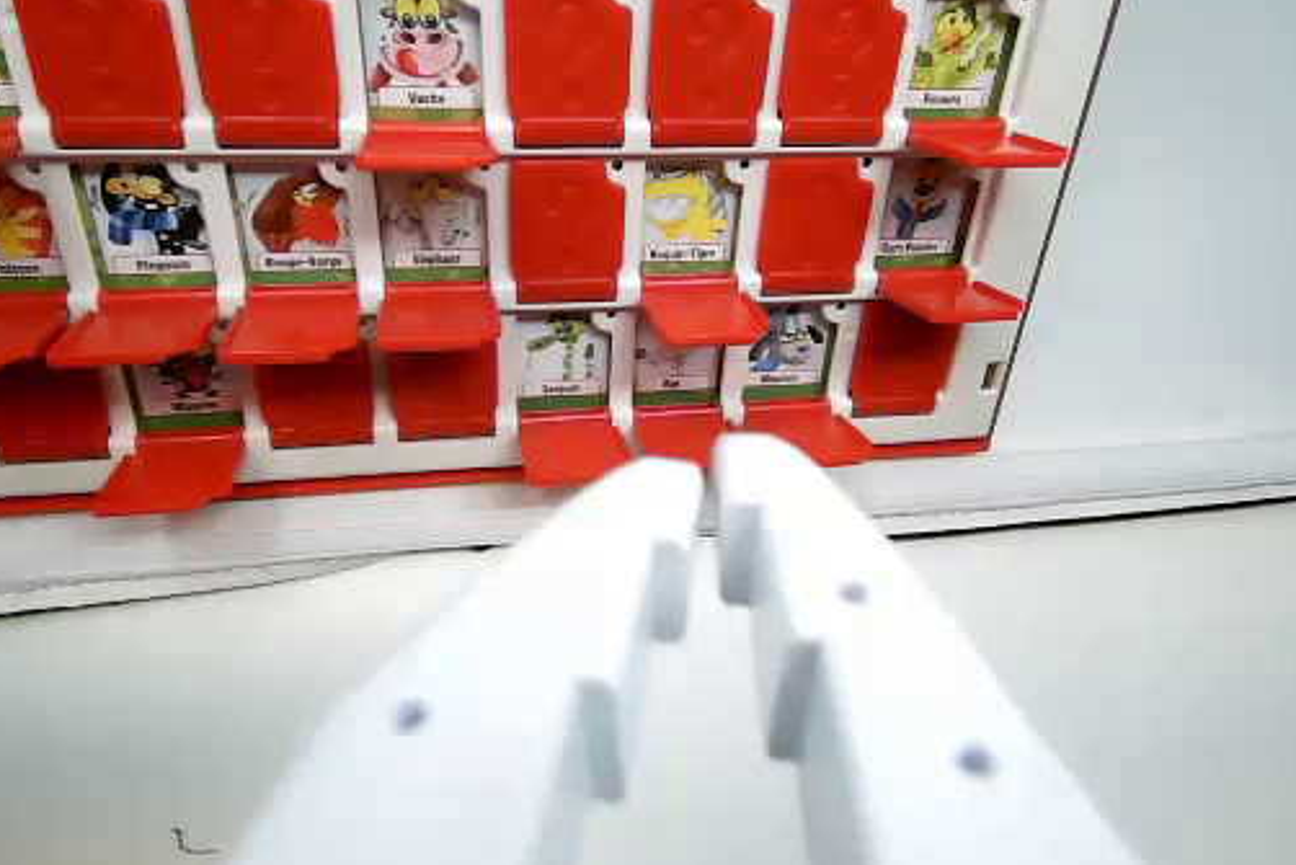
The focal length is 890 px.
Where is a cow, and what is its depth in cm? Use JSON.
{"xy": [427, 45], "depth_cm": 19.4}
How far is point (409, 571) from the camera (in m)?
0.255
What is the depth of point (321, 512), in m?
0.243
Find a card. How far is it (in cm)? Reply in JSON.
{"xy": [964, 52], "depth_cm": 21.7}
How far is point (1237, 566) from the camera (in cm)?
29.9
